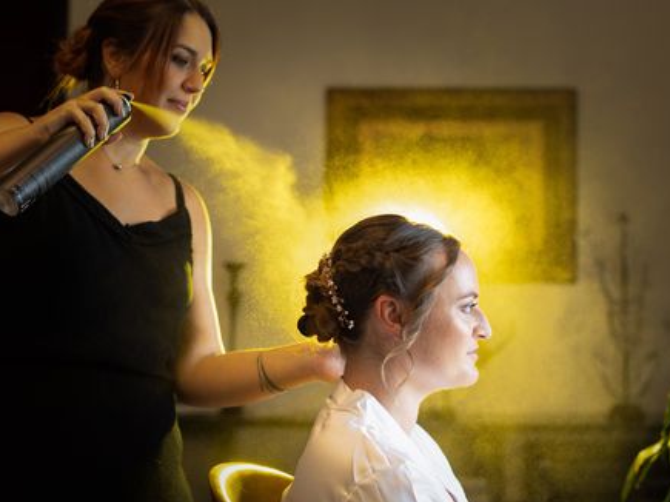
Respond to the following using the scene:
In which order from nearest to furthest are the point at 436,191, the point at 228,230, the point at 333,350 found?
1. the point at 333,350
2. the point at 228,230
3. the point at 436,191

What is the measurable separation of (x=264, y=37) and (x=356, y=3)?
13.2 inches

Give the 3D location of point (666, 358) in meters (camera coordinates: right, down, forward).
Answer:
(1.10, 0.36, 3.74)

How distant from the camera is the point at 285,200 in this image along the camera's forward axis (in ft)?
10.6

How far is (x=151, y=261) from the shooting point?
4.88 feet

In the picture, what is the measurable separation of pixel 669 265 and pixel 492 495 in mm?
981

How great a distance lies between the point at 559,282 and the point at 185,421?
1.30m

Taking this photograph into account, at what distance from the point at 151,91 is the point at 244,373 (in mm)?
399

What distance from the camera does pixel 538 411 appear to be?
143 inches

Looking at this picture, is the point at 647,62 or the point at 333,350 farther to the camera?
the point at 647,62

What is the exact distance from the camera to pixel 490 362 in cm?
367

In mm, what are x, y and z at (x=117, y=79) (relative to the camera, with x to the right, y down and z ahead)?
(-285, -225, 1489)

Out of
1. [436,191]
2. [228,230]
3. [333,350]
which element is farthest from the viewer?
[436,191]

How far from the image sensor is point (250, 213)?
304 cm

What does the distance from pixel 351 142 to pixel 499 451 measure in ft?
3.58

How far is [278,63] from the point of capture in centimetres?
360

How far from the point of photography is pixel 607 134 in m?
3.81

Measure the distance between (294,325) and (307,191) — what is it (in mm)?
1053

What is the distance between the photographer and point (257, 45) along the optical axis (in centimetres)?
359

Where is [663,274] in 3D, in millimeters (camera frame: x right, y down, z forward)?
(1100, 80, 3770)

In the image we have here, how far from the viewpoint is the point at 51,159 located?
1.06 metres

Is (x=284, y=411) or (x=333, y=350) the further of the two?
(x=284, y=411)

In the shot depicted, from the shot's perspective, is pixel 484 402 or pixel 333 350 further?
pixel 484 402
